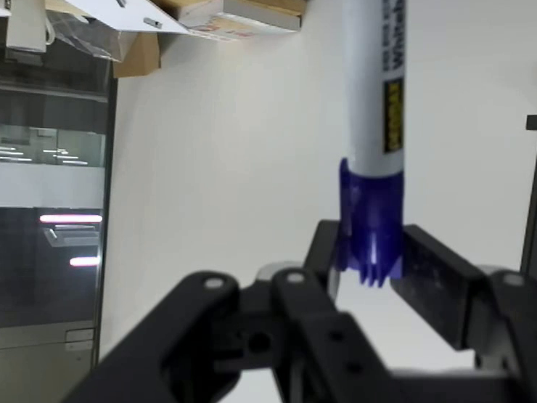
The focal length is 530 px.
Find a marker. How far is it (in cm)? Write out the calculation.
Position in the image: (376, 66)
Edges: (349, 106), (404, 106)
Size in the image = 404 - 349 = 55 px
True size ≈ 1.4 cm
Distance from the camera = focal length × true size / size in the image = 530 × 1.4 / 55 = 13.5 cm
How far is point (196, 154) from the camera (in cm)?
177.3
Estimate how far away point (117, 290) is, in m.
2.552
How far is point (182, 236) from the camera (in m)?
1.864
